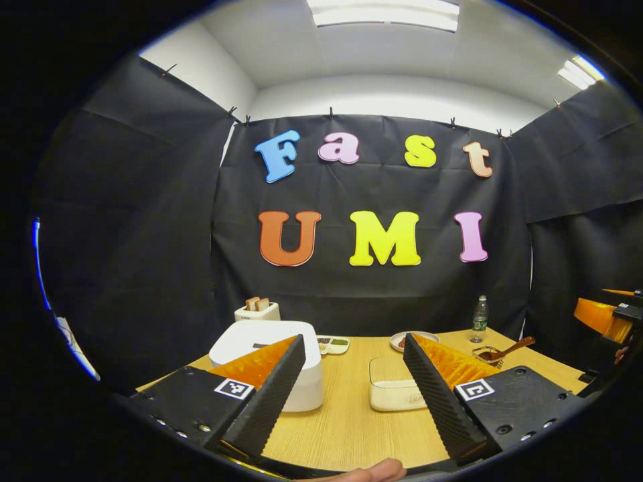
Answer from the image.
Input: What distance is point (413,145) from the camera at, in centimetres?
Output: Approx. 103.2 centimetres
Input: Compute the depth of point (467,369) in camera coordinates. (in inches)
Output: Approx. 2.8 inches
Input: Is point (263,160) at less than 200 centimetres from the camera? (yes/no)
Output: Yes
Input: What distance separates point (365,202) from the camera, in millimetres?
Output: Approx. 1048 millimetres
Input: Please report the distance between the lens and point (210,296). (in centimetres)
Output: Approx. 97.5 centimetres
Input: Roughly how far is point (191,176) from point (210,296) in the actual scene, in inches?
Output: Approx. 26.8 inches
